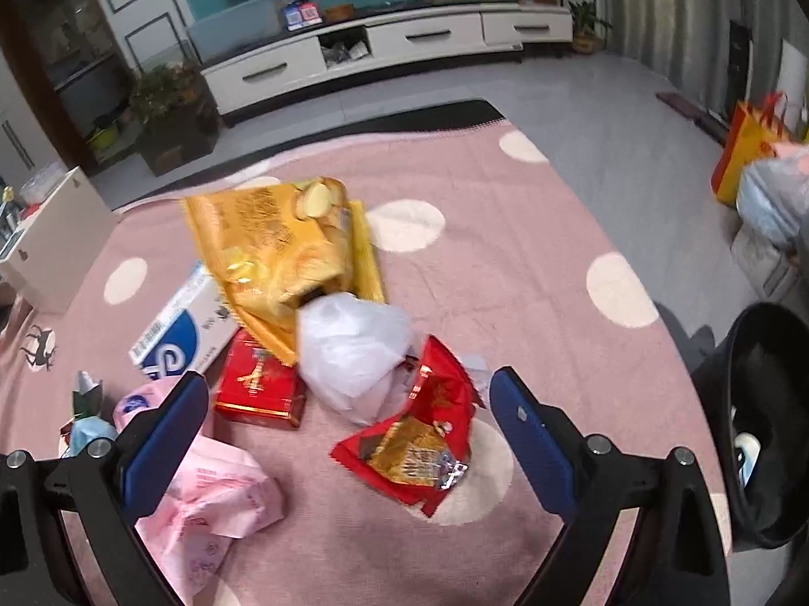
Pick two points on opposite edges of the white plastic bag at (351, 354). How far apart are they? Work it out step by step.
Actual span: about 6.2 cm
Endpoints: (335, 412), (368, 300)
Apparent span = sqrt((368 - 335)^2 + (412 - 300)^2) = 117 px
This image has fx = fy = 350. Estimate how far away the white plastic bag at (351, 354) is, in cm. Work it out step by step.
Depth = focal length * actual span / apparent span = 350 * 6.2 / 117 = 18.5 cm
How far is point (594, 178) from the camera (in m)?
0.87
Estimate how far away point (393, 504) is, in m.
0.17
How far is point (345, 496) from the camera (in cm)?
17.7
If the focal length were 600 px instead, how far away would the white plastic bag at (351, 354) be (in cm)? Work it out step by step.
Depth = focal length * actual span / apparent span = 600 * 6.2 / 117 = 31.8 cm
